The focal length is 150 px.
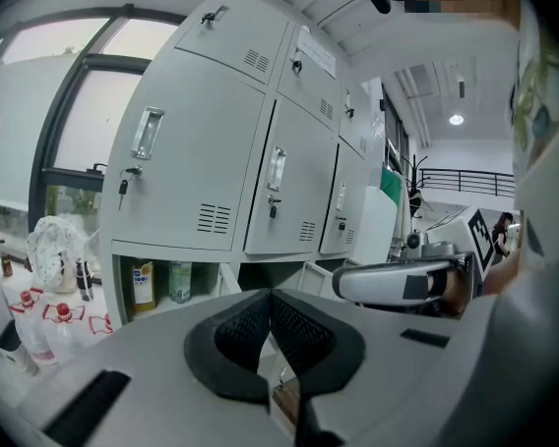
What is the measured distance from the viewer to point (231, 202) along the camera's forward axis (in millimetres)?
324

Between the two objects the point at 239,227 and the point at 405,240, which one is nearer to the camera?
the point at 239,227

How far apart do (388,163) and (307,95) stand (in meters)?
3.297

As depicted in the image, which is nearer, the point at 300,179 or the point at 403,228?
the point at 300,179

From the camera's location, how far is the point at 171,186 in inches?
9.60

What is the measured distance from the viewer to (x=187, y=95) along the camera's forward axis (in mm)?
215

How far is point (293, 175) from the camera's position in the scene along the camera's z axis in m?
0.394

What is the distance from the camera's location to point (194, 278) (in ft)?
1.755

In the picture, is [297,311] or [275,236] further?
[275,236]

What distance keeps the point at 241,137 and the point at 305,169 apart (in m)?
0.205

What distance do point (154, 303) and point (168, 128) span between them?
18.21 inches

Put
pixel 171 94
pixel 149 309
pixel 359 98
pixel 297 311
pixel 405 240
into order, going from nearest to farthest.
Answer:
pixel 297 311 < pixel 171 94 < pixel 149 309 < pixel 359 98 < pixel 405 240

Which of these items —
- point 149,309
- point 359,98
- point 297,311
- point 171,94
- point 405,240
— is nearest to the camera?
point 297,311

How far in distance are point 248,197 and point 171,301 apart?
1.372ft

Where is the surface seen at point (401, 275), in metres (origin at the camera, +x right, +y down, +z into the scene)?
(0.093, 0.041, 0.095)

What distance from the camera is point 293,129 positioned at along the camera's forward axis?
373mm

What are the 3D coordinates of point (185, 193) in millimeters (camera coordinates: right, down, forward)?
(-189, -61, 262)

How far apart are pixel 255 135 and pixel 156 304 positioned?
1.858 feet

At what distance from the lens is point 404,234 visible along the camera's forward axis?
1095mm

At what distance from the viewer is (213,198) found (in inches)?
11.74

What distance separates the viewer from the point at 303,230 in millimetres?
463

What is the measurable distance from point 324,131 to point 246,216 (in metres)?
0.395

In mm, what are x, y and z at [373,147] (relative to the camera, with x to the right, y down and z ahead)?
(647, -506, 856)
